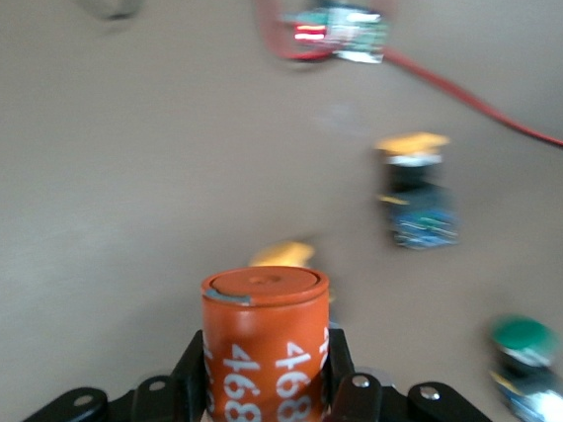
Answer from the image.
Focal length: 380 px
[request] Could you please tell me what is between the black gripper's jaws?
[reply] An orange cylinder with white numbers
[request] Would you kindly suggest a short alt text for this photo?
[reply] Gripper holding orange cylinder near blurry electronic parts
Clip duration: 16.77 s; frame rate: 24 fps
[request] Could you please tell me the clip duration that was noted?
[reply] The clip duration noted is 16.77 s.
[request] From this vantage point, how far off is pixel (561,374) (cm)?
[reply] 31.1
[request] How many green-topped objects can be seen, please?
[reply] There is one green-topped object.
[request] Estimate the camera's range to pixel (100,61). I need it in cm.
[reply] 27.7
[request] From the camera, how far is the yellow button located at (416,199) (cm)?
[reply] 26.2
